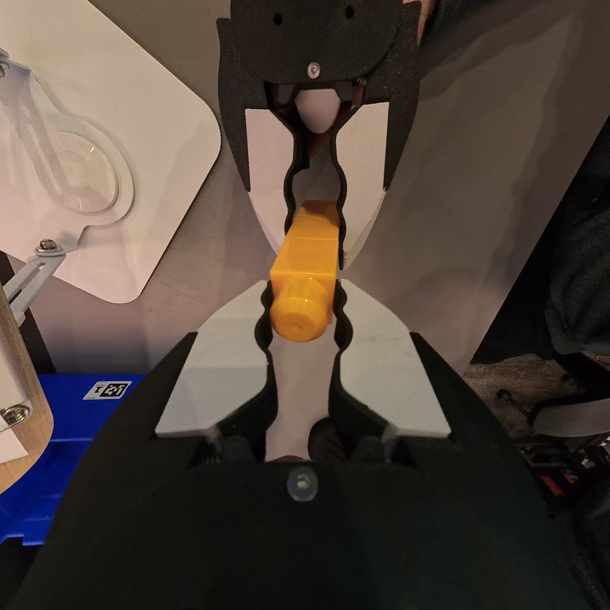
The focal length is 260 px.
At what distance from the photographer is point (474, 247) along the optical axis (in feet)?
0.990

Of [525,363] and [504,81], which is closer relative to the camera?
[504,81]

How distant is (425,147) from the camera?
9.69 inches

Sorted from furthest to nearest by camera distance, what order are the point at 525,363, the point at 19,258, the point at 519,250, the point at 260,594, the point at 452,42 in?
the point at 525,363, the point at 519,250, the point at 19,258, the point at 452,42, the point at 260,594

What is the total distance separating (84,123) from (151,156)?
50 mm

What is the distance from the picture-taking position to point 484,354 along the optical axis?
0.449m

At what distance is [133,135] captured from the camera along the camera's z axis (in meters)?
0.218

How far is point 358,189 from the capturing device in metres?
0.145

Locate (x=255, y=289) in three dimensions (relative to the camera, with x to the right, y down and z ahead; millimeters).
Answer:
(-22, -7, 117)

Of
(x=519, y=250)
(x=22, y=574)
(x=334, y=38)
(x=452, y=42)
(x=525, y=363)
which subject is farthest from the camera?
(x=525, y=363)

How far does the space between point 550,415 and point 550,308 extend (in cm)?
17.7

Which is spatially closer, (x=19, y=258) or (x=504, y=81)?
(x=504, y=81)

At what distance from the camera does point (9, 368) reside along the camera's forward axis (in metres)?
0.117

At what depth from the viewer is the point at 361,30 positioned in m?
0.109

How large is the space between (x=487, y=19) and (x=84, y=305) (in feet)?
1.529

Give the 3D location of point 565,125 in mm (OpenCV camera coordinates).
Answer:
(252, -174, 248)

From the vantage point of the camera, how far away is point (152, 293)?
291mm

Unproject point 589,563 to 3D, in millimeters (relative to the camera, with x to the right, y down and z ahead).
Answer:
(322, 291, 289)

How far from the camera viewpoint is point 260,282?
0.122 m

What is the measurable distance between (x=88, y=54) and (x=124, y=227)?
0.128 meters

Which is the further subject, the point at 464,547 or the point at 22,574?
the point at 22,574

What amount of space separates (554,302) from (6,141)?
627mm

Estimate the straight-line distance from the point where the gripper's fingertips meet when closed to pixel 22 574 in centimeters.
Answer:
129.8

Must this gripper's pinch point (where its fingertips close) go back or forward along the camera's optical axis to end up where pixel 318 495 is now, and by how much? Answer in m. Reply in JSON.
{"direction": "back", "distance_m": 0.095}

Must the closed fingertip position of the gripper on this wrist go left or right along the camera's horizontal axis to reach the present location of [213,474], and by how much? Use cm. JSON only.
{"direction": "left", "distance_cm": 1.8}

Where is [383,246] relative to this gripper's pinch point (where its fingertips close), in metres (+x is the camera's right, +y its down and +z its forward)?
(0.089, -0.056, 0.148)

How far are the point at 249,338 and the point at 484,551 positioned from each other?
0.074 meters
